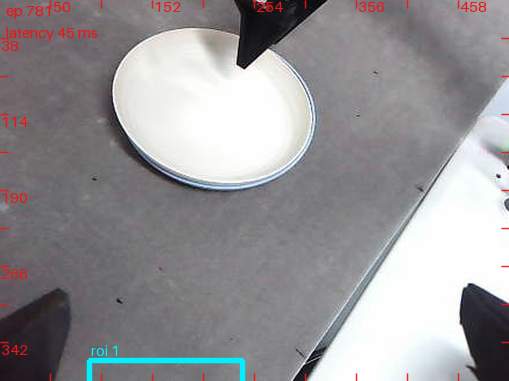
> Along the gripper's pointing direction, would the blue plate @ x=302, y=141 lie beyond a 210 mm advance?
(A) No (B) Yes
(B) Yes
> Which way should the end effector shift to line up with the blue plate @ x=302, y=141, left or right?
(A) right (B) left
(A) right
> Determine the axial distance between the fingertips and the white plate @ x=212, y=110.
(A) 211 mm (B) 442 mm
(B) 442 mm
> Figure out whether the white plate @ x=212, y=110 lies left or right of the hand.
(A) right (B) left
(B) left
